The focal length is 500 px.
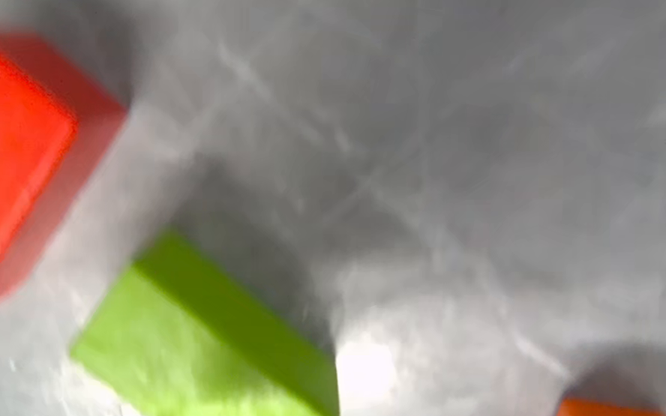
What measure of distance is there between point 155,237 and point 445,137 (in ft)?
0.27

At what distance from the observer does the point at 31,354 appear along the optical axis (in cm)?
14.1

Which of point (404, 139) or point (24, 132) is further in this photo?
point (404, 139)

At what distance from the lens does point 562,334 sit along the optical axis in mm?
148

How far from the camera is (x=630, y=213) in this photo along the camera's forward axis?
0.14 m

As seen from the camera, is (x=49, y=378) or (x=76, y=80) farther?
(x=49, y=378)

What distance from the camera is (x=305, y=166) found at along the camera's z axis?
0.14 m

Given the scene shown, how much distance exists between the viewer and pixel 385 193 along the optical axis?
138mm

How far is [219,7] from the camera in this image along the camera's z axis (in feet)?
0.41

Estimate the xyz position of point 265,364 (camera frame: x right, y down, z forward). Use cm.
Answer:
(-1.6, 3.5, 11.6)

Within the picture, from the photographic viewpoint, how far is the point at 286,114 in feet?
0.43

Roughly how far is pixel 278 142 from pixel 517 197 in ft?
0.21

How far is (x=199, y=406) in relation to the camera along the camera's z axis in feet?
0.37

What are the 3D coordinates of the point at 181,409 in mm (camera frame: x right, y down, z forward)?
(-36, 45, 113)

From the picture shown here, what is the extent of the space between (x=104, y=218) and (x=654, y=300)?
0.15 meters

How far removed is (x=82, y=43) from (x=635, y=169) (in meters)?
0.14

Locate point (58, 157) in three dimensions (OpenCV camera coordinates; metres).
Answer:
(-0.059, -0.010, 0.101)

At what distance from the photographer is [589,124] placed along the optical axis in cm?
13.8

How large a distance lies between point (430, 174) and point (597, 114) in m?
0.04

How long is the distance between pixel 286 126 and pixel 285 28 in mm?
22

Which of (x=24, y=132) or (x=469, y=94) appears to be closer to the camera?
(x=24, y=132)
